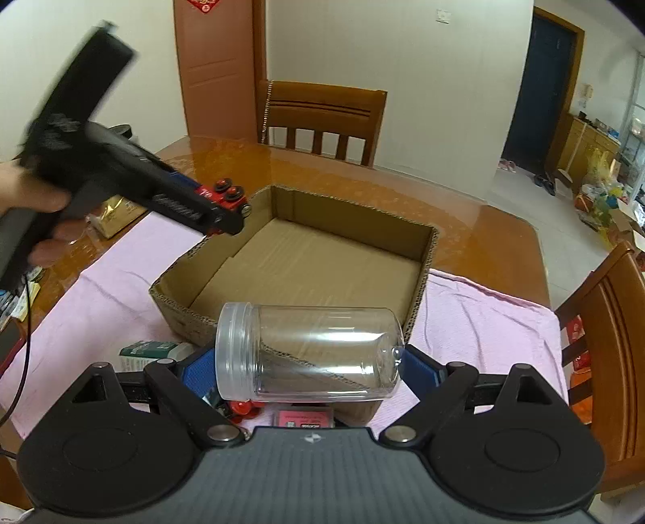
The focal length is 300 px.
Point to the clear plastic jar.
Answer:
(311, 350)

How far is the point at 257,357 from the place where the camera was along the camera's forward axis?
0.12 m

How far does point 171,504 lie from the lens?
0.03 meters

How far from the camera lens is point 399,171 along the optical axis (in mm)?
2077

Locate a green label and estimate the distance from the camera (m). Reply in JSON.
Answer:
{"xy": [148, 349], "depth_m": 0.255}

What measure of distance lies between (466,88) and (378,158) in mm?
862

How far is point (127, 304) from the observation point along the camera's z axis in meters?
0.36

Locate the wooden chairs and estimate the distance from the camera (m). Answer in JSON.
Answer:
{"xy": [322, 117], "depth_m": 0.804}

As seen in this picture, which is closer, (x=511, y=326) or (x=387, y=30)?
(x=511, y=326)

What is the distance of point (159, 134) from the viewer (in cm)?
131.2

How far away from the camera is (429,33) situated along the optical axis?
1.28 metres

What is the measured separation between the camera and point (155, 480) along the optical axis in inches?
1.51

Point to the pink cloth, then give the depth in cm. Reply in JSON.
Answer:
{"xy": [483, 322], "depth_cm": 34.6}

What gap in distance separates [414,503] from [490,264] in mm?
484

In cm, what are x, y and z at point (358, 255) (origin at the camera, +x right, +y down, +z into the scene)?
(6.6, -3.1, 41.6)

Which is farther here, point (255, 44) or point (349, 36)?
point (255, 44)

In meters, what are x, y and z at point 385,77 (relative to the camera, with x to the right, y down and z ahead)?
(0.486, -1.318, 1.620)

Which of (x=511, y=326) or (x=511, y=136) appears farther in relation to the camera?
(x=511, y=136)

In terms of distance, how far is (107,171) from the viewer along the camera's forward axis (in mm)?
131

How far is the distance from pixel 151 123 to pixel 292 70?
1170mm

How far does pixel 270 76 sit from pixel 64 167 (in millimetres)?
2346
